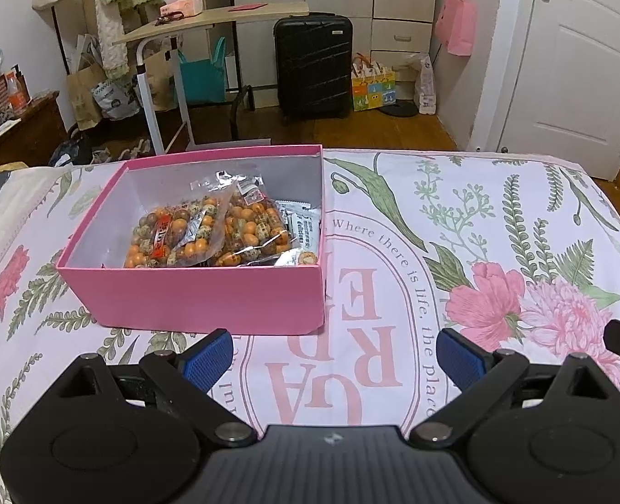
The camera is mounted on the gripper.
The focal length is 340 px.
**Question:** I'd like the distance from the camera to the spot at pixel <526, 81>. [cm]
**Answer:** The camera is 107 cm from the spot at pixel <526, 81>.

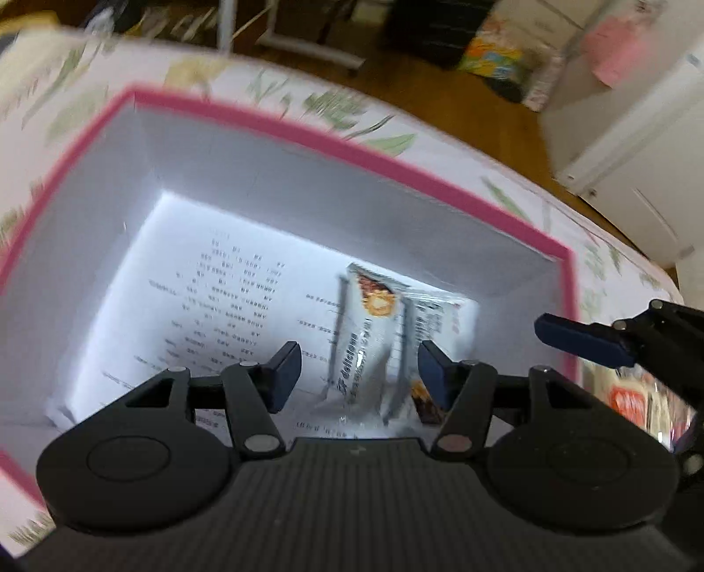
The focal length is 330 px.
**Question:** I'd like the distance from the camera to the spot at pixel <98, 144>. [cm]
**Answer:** The camera is 12 cm from the spot at pixel <98, 144>.

